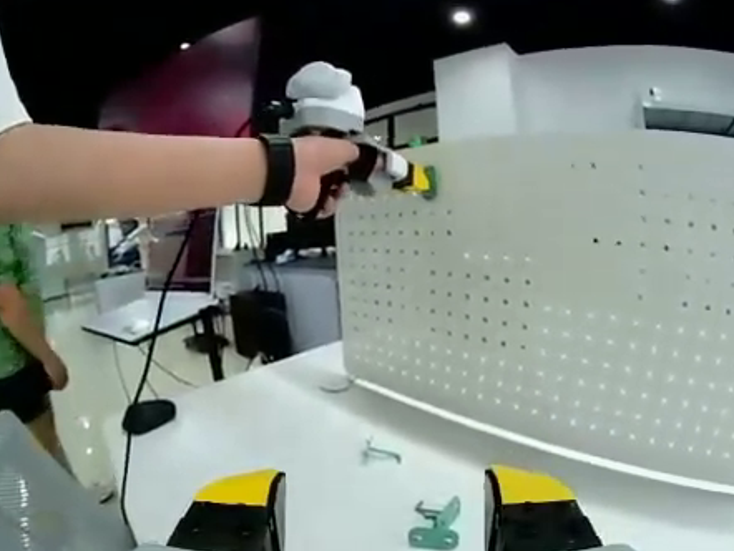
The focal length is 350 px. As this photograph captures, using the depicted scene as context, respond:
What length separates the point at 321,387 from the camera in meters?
0.581

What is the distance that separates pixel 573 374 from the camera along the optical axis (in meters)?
0.327

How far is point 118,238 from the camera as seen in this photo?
4199 mm

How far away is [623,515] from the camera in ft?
0.701

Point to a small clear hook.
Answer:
[377, 450]

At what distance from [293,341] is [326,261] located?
0.701 m

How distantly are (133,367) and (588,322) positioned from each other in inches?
130.30

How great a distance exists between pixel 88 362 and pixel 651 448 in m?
3.992

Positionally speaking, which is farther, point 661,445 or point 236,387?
point 236,387

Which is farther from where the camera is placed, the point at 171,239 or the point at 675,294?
the point at 171,239

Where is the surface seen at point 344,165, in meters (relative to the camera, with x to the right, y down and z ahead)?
(-0.022, -0.106, 0.324)

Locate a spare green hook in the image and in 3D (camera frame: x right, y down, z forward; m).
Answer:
(432,540), at (0.054, 0.225, 0.234)

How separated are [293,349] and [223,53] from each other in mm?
2420

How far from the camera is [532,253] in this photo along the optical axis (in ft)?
1.153

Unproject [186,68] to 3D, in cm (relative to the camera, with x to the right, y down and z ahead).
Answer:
(-43.0, -50.2, 65.1)

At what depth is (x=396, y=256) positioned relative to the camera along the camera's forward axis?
0.493m

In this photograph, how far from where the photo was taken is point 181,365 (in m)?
2.606

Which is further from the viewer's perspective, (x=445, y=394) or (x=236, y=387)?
(x=236, y=387)

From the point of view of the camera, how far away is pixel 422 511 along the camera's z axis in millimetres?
279
